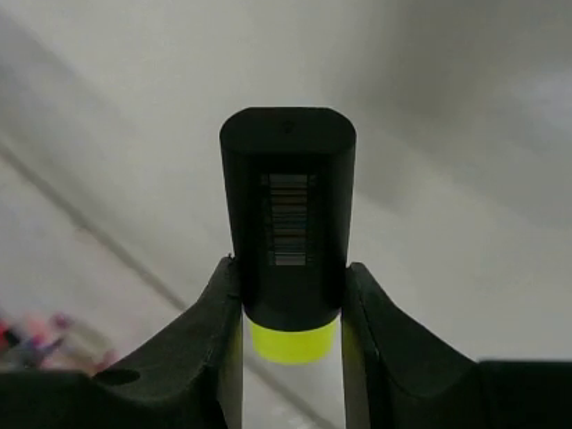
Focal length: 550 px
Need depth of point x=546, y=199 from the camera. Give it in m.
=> 0.18 m
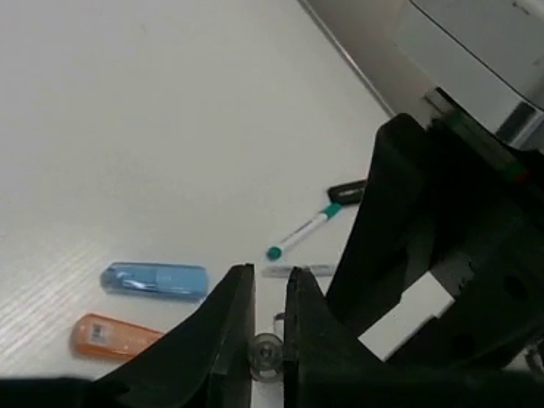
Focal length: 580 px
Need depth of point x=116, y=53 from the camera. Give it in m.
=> 0.54 m
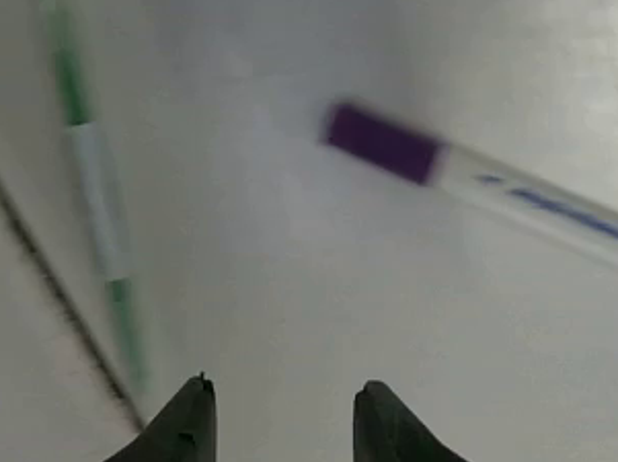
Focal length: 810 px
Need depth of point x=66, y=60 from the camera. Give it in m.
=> 0.22 m
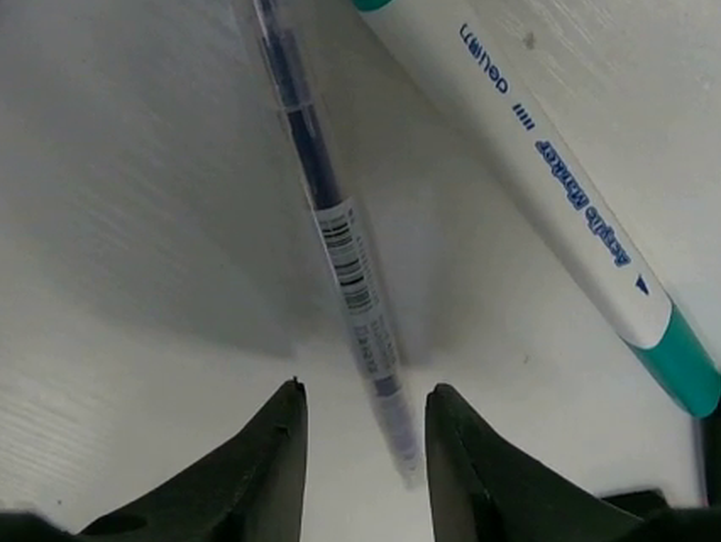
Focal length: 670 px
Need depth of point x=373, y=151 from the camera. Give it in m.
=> 0.12 m
